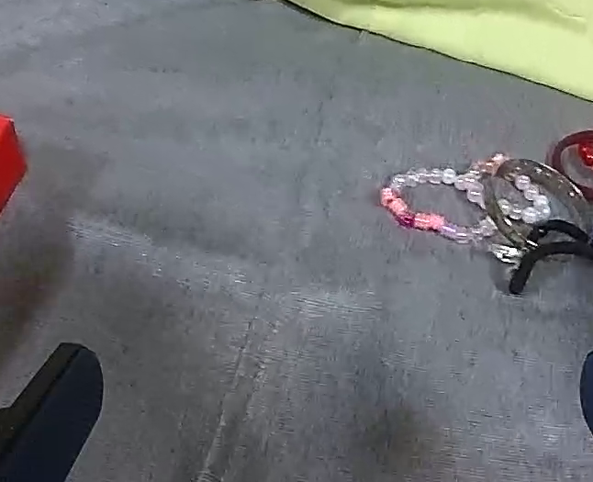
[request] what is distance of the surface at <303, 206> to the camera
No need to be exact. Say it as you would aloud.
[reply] twenty-six centimetres
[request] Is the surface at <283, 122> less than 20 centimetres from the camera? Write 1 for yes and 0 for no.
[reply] 0
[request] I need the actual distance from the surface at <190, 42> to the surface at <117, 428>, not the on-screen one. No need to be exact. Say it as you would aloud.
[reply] twenty-four centimetres
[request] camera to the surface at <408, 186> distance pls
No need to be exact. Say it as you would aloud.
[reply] twenty-seven centimetres
